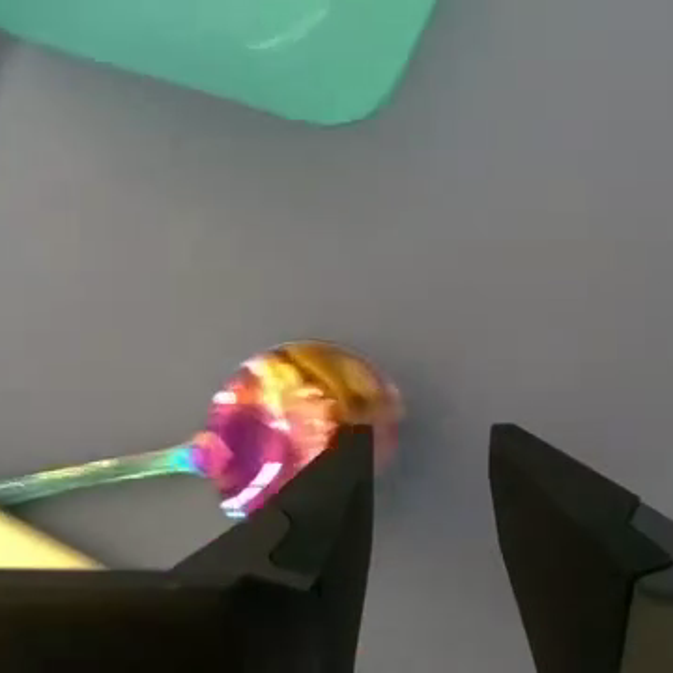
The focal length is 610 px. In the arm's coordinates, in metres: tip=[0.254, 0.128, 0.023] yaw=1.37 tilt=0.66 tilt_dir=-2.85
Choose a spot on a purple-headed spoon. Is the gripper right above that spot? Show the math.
Purple-headed spoon: pixel (275, 421)
Where the gripper would land: (471, 455)
Offset right in the image ~ -0.041 m
Offset up in the image ~ 0.008 m
Image right, in the arm's axes = (cos(yaw), sin(yaw)) = (cos(1.37), sin(1.37)) = (0.199, 0.980)
Image up, in the arm's axes = (-sin(yaw), cos(yaw)) = (-0.980, 0.199)
Move = offset right * image right + offset up * image up = -0.041 * (0.199, 0.980) + 0.008 * (-0.980, 0.199) = (-0.016, -0.039) m
Goal = tip + move = (0.254, 0.128) + (-0.016, -0.039) = (0.238, 0.089) m
Distance to move = sqrt((-0.016)**2 + (-0.039)**2) = 0.042 m
Lined up (within 0.02 m)? 0.042 >= 0.02, so no
